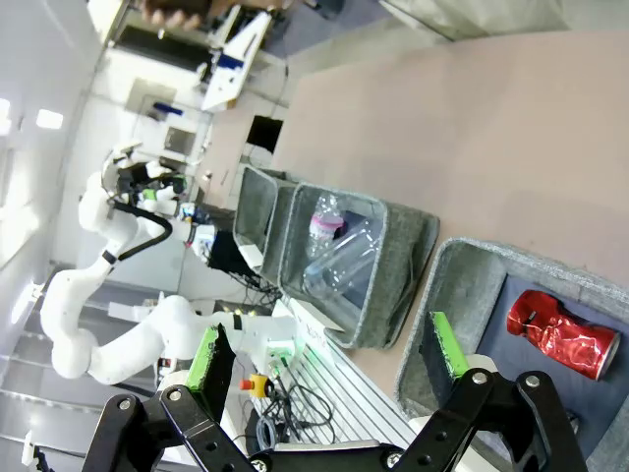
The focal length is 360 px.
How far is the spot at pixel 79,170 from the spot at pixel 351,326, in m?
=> It comes to 5.85 metres.
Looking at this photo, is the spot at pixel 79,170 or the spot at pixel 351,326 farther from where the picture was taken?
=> The spot at pixel 79,170 is further.
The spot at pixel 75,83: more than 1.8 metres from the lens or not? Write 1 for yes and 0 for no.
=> 1
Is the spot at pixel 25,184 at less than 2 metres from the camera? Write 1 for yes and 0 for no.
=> 0
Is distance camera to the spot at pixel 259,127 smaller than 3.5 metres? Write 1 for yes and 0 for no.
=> 1
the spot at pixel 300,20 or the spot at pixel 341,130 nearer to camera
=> The spot at pixel 341,130 is the nearer one.
